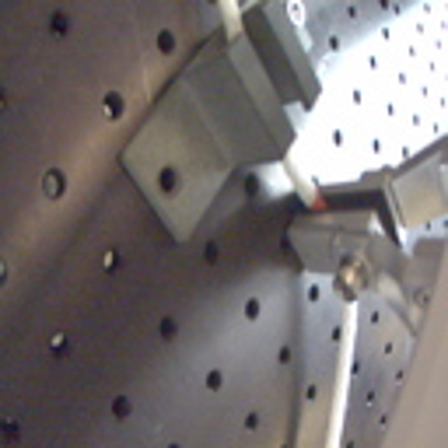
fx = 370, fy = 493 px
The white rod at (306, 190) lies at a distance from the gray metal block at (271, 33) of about 46 mm.
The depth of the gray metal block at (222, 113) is 111 mm.
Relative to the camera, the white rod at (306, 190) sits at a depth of 131 mm.
